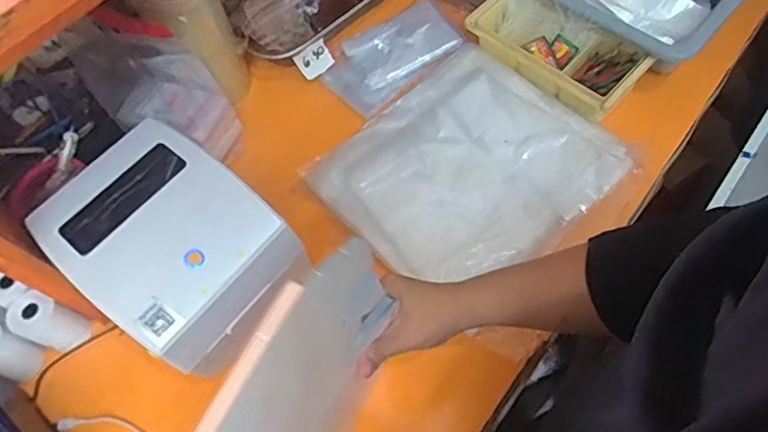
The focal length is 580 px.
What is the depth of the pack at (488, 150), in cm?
73.2
